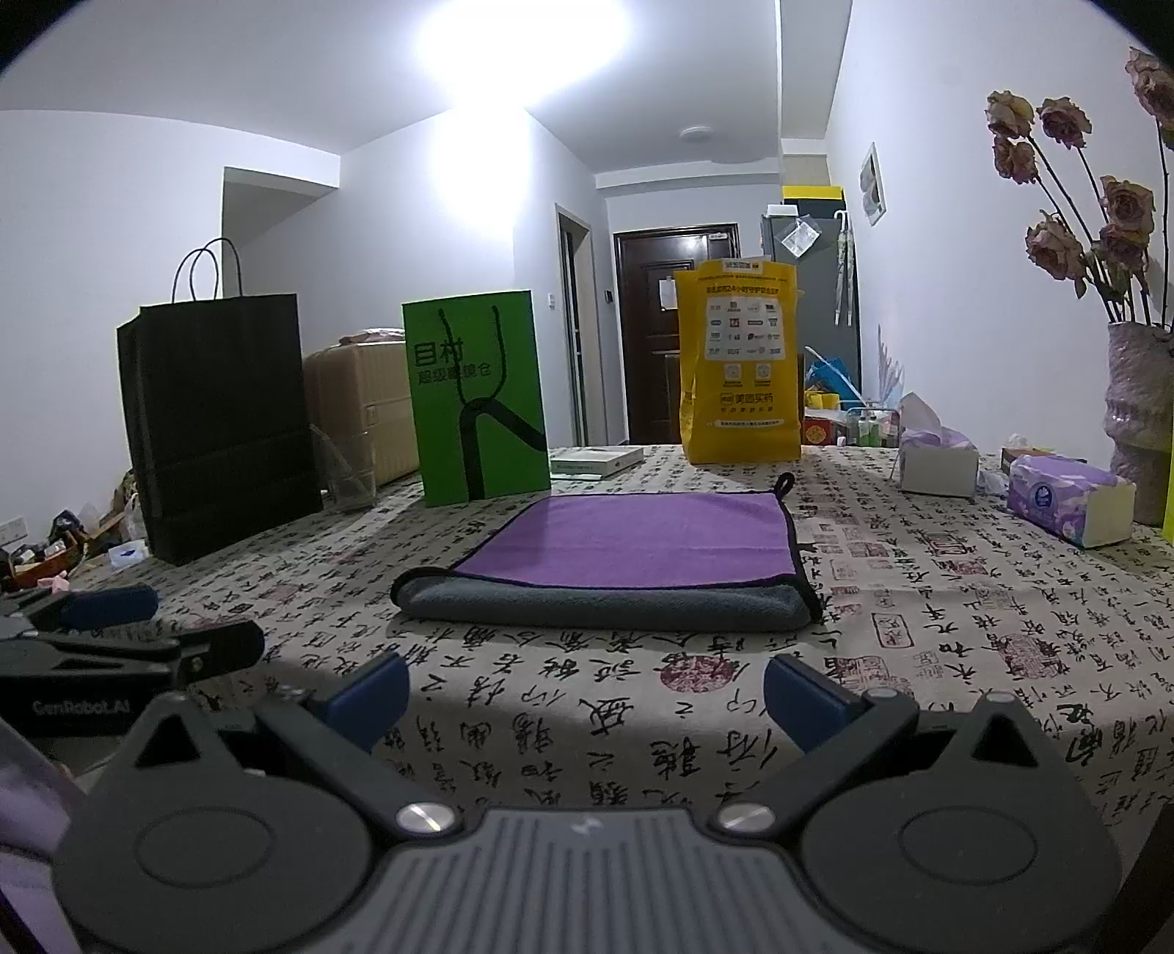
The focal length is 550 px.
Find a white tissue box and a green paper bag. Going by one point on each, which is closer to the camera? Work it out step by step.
White tissue box: at (947, 472), depth ≈ 55.4 cm
Green paper bag: at (470, 346), depth ≈ 65.9 cm
Depths: 55.4 < 65.9
Closer to the camera: white tissue box
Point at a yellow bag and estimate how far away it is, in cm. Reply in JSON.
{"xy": [739, 362], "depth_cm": 74.1}
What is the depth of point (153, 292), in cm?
190.5
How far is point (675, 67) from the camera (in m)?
2.379
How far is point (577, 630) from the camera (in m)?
0.350
